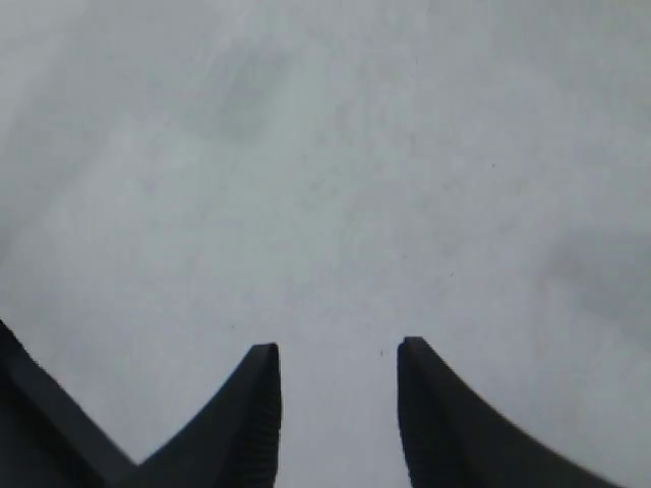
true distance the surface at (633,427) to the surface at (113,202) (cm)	32.8
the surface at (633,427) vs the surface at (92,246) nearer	surface at (633,427)
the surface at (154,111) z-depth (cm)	34.2
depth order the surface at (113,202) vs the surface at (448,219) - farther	surface at (113,202)
